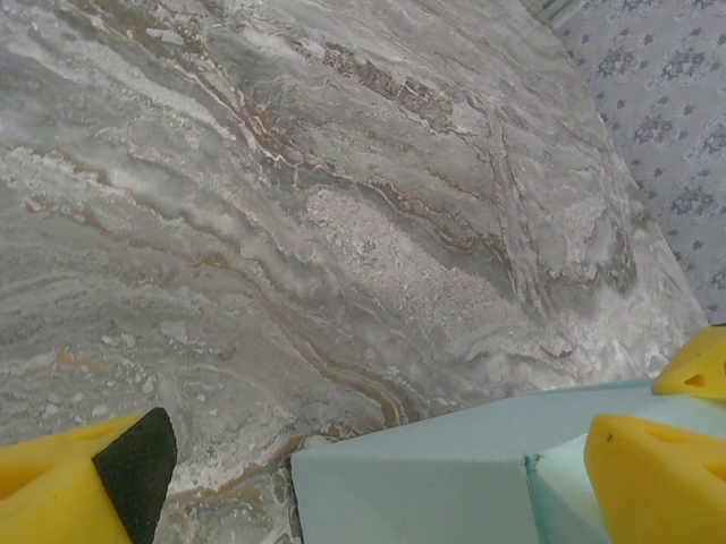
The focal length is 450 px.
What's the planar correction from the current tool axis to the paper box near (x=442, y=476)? 0.7 inches to the right, 1.1 inches down
